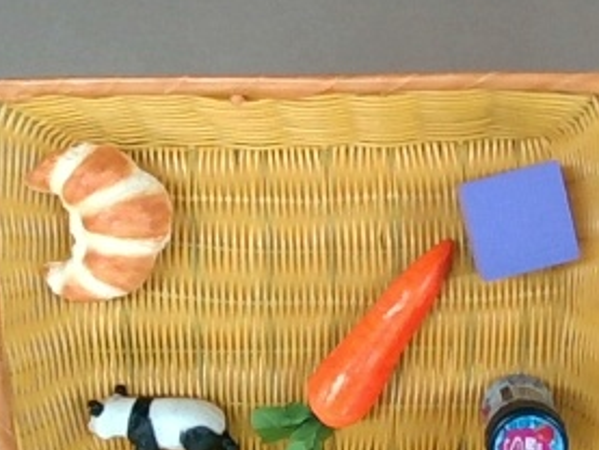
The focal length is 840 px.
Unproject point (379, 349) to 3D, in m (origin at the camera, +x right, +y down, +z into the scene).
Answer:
(0.051, 0.079, 0.527)

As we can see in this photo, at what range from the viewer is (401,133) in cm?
53.9

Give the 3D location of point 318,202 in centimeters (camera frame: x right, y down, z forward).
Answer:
(1.4, -1.5, 56.6)

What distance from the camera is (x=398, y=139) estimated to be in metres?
0.547

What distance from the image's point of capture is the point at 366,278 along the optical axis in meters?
0.562

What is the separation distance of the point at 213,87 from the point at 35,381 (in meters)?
0.221

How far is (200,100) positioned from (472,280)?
0.205 m

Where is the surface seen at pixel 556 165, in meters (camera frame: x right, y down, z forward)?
(0.153, -0.036, 0.484)

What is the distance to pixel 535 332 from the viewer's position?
53.9 centimetres

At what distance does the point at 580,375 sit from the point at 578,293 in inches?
2.14

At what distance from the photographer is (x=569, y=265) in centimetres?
52.4

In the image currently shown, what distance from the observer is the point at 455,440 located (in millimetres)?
553

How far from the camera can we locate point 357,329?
53.5 cm

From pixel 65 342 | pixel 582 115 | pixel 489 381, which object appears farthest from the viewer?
pixel 65 342

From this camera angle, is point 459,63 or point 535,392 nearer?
point 535,392

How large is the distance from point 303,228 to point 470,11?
0.180 meters

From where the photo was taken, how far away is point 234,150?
572mm

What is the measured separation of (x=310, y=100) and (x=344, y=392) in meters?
0.182

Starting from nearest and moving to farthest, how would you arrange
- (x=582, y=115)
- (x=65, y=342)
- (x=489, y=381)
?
(x=582, y=115)
(x=489, y=381)
(x=65, y=342)

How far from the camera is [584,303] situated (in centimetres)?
51.5

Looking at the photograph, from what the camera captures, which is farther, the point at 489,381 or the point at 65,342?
the point at 65,342

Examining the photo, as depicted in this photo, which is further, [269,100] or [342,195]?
[342,195]

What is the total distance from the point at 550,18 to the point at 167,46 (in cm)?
25.4
